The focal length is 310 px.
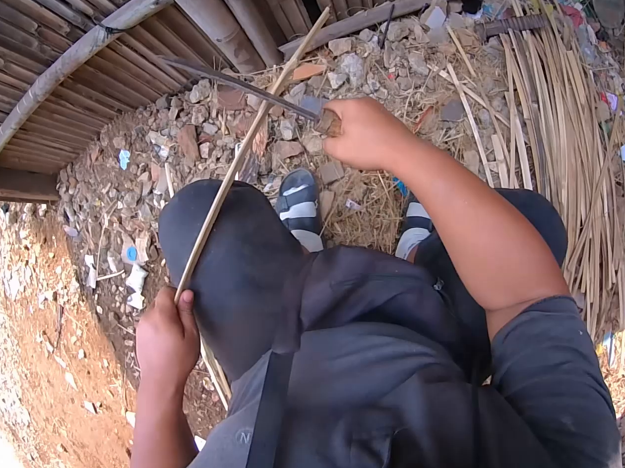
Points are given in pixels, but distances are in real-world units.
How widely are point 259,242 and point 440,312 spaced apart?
253mm

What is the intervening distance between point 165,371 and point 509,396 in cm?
35.6

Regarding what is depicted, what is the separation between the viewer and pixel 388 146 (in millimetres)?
319

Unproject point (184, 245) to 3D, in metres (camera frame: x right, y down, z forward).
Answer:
(-0.161, 0.015, 0.362)

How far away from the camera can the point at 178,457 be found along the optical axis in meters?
0.27

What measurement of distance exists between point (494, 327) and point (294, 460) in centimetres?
24.2

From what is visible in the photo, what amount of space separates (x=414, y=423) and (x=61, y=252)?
133.6 cm

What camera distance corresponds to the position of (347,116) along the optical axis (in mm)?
336

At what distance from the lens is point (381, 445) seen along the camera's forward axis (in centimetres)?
18.6

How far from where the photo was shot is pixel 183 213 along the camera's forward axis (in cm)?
36.7

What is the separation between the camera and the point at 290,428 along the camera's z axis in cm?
22.5

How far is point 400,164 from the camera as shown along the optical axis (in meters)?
0.32

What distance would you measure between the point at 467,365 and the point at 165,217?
1.505ft

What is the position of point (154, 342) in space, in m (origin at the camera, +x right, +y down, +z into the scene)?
(-0.182, 0.129, 0.304)

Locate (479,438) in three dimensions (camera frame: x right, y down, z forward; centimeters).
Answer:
(12.2, 15.3, 16.2)

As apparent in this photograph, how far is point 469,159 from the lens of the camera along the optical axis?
0.69m

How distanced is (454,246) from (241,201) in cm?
27.3

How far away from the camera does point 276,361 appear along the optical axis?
0.26m
